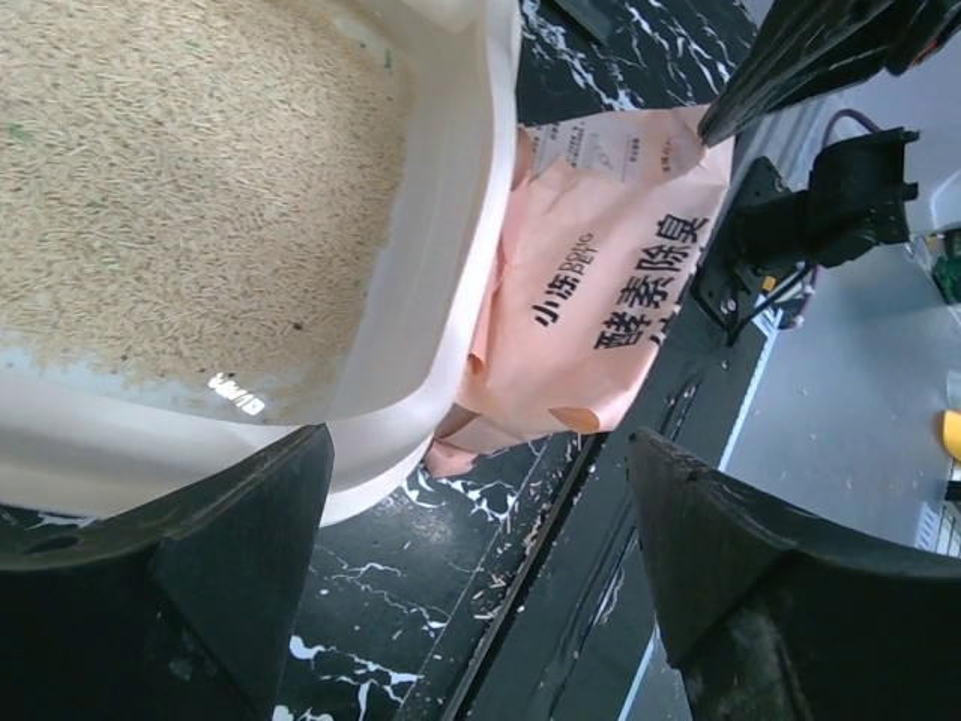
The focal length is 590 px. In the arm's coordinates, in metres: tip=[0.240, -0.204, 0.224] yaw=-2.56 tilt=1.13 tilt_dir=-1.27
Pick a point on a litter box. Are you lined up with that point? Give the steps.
Litter box: at (81, 451)
Spot straight below the gripper: (397, 448)
Error right in the image ≈ -0.088 m
Error up in the image ≈ -0.003 m
Image right, in the arm's axes = (cos(yaw), sin(yaw)) = (cos(-2.56), sin(-2.56)) = (-0.836, -0.549)
Image up, in the arm's axes = (-sin(yaw), cos(yaw)) = (0.549, -0.836)
Move = error right × image right + error up × image up = -0.088 × (-0.836, -0.549) + (-0.003) × (0.549, -0.836) = (0.072, 0.051) m
Goal = tip + move = (0.240, -0.204) + (0.072, 0.051) = (0.312, -0.153) m
Distance to move = √(0.072² + 0.051²) = 0.088 m
Lined up (within 0.02 m)? 0.088 ≥ 0.02, so no
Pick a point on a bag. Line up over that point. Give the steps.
Bag: at (608, 229)
Spot straight below the gripper: (397, 448)
Error right in the image ≈ 0.122 m
Error up in the image ≈ 0.117 m
Image right, in the arm's axes = (cos(yaw), sin(yaw)) = (cos(-2.56), sin(-2.56)) = (-0.836, -0.549)
Image up, in the arm's axes = (-sin(yaw), cos(yaw)) = (0.549, -0.836)
Move = error right × image right + error up × image up = 0.122 × (-0.836, -0.549) + 0.117 × (0.549, -0.836) = (-0.038, -0.165) m
Goal = tip + move = (0.240, -0.204) + (-0.038, -0.165) = (0.202, -0.369) m
Distance to move = √((-0.038)² + (-0.165)²) = 0.169 m
Lined up before the move (within 0.02 m)? 0.169 ≥ 0.02, so no
